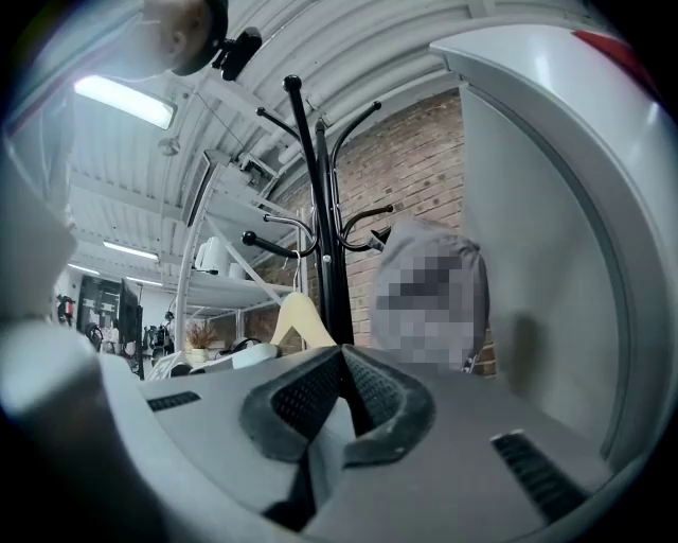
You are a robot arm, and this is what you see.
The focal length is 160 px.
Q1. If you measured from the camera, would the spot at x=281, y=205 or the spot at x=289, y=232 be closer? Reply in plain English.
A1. Depth-wise, of the spot at x=281, y=205 and the spot at x=289, y=232, the nearer is the spot at x=289, y=232.

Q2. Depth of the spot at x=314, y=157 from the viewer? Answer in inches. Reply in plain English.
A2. The spot at x=314, y=157 is at a depth of 7.8 inches.

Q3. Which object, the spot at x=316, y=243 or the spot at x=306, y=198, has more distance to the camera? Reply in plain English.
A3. Looking at the spot at x=316, y=243 and the spot at x=306, y=198, the one further back is the spot at x=306, y=198.

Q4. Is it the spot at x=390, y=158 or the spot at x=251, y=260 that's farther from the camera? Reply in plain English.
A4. From the camera's viewpoint, the farther of the spot at x=390, y=158 and the spot at x=251, y=260 is the spot at x=251, y=260.

